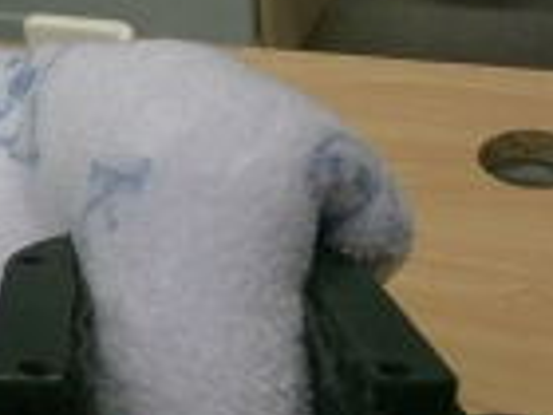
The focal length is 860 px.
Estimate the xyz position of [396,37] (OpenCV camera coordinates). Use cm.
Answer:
(22.2, -32.8, 176.6)

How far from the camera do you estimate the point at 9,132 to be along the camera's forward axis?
0.125m

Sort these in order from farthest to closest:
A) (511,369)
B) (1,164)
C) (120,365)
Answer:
(511,369), (1,164), (120,365)

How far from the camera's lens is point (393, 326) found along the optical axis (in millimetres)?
86

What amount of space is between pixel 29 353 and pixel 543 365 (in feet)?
0.955

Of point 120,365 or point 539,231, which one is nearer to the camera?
point 120,365

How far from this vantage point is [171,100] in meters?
0.103

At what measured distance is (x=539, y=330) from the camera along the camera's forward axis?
0.350m

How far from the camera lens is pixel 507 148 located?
44.9cm

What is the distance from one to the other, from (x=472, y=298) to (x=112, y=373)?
0.294 m

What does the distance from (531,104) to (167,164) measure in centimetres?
41.0

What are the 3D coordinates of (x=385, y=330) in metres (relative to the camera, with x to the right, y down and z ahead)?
(0.010, 0.012, 0.084)

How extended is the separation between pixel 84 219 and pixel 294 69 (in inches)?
17.18

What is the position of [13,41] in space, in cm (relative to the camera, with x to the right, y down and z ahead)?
(-13.3, -8.5, 42.3)

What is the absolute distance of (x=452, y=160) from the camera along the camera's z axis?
44.3 centimetres

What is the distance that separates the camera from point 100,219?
0.319 ft

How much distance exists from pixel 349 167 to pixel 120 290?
0.029 meters

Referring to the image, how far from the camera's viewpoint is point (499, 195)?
16.48 inches

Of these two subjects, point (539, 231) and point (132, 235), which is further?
point (539, 231)

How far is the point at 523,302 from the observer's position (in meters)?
0.364

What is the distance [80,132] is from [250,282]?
3.3 centimetres

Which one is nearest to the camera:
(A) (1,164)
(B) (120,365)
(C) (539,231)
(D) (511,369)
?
(B) (120,365)
